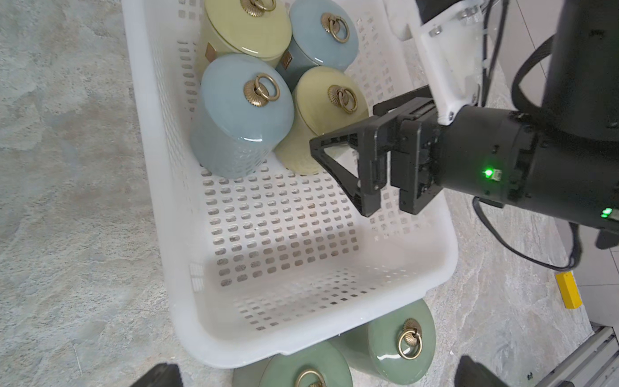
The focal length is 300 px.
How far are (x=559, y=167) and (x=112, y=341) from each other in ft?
1.09

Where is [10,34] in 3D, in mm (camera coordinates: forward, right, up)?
(272, -258, 129)

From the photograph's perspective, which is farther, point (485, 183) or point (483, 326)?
point (483, 326)

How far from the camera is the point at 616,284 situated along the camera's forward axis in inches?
21.46

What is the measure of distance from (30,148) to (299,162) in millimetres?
229

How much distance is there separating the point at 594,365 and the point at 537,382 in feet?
0.50

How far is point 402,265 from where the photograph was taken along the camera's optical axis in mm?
304

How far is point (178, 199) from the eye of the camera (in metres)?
0.21

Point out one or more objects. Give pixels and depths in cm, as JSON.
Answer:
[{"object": "basket", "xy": [302, 342], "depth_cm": 20.5}]

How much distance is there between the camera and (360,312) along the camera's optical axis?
9.03 inches

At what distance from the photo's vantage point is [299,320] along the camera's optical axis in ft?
0.71

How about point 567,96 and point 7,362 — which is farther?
point 7,362

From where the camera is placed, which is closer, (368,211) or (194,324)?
(194,324)

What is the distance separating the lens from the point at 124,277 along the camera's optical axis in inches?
10.26

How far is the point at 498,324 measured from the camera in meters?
0.44

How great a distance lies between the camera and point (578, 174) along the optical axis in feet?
0.51

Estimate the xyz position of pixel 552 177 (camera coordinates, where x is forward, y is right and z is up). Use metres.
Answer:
(0.162, 0.136, 0.008)

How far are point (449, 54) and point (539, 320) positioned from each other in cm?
50.5
